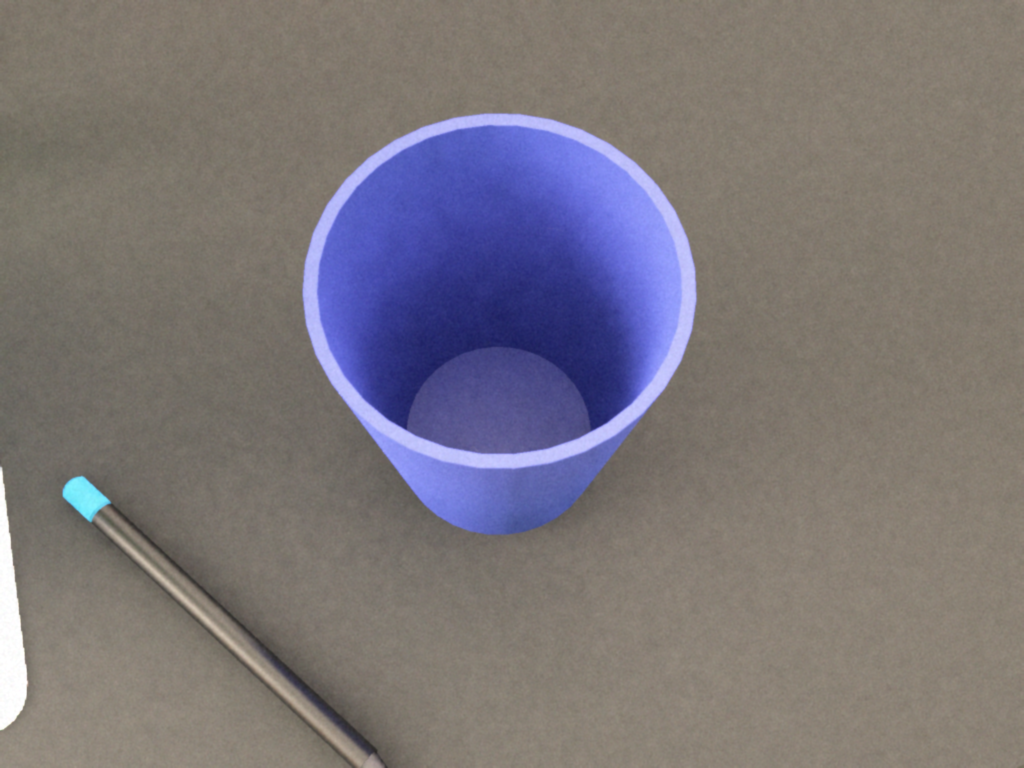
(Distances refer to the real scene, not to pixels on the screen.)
Quick check: how far is point column 603, row 337 from point column 1023, row 228? The vector from point column 603, row 337 to point column 1023, row 228 has a length of 6.0 inches.
Point column 783, row 410 is how far from the camera? From the look of it, point column 783, row 410 is 14.5 inches from the camera.
i need the depth for point column 391, row 258 The distance between the camera and point column 391, row 258 comes out to 12.1 inches.
